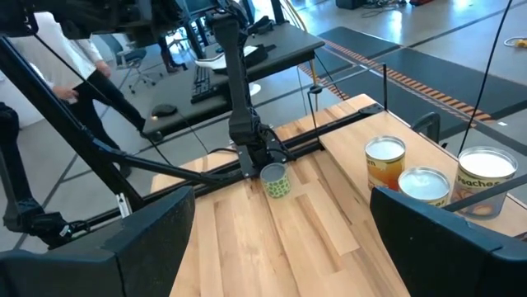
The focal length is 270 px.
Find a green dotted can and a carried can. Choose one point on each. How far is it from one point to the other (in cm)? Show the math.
Green dotted can: pixel (273, 174), depth ≈ 64.4 cm
Carried can: pixel (423, 182), depth ≈ 40.2 cm
Difference across the image ≈ 21.6 cm
Depth difference = 64.4 − 40.2 = 24.2 cm
Total distance = √(difference across the image² + depth difference²) = √(21.6² + 24.2²) = 32.4 cm
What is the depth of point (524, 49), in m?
2.26
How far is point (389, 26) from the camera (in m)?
3.51
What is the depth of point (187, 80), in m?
1.30
